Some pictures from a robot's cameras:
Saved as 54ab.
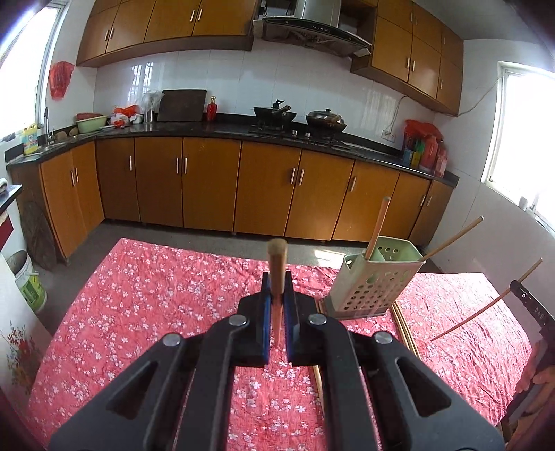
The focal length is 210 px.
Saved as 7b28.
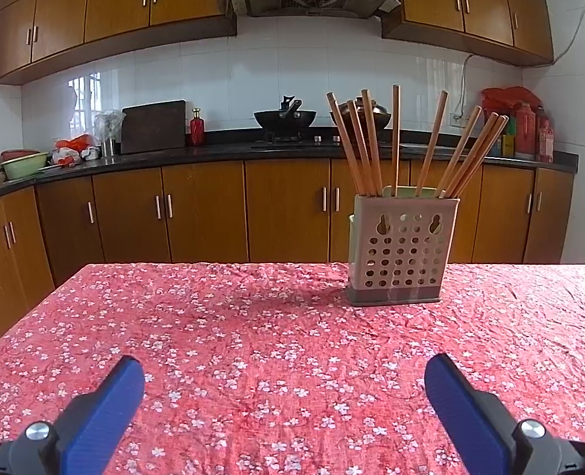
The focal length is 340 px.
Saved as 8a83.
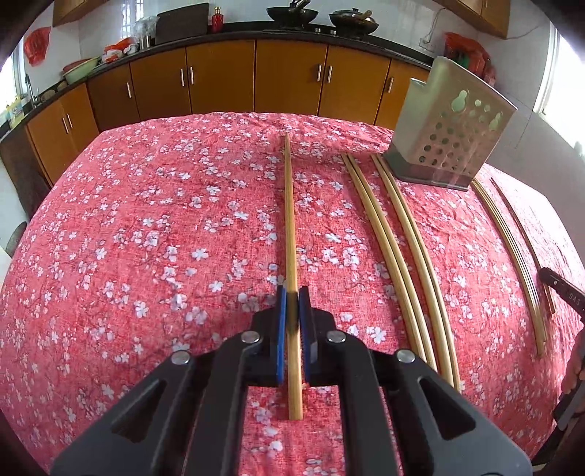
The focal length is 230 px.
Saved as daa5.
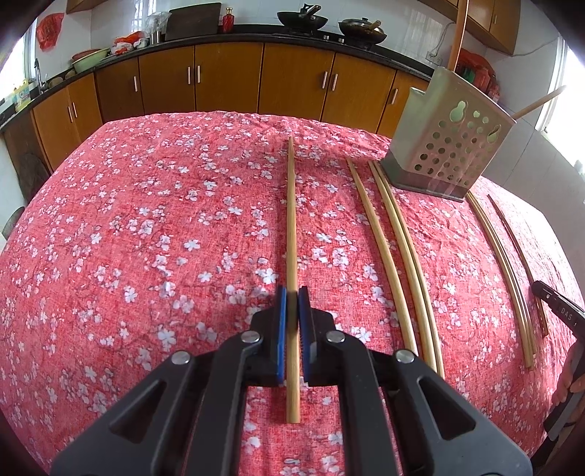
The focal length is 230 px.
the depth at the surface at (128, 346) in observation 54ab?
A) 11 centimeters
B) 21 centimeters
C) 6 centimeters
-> B
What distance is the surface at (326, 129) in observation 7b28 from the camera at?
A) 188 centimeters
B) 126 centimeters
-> A
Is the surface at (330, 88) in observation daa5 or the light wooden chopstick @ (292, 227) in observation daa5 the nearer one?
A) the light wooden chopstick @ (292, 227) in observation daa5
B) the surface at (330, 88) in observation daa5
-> A
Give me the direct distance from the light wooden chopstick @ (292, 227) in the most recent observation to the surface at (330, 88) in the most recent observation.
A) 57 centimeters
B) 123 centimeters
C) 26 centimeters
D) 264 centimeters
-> B
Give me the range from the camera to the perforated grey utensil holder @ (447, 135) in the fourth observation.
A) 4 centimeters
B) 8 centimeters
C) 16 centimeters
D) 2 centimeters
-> C
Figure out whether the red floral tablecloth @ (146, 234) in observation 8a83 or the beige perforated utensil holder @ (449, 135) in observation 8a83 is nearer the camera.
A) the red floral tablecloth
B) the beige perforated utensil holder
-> A
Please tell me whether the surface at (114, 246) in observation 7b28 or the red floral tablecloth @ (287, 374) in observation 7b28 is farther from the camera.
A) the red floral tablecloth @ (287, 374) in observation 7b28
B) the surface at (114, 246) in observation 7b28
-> B
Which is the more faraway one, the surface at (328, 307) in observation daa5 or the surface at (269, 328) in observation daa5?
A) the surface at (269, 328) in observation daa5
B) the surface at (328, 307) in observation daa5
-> B
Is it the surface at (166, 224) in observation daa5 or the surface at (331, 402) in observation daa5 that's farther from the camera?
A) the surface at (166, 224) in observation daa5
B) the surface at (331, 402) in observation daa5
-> A
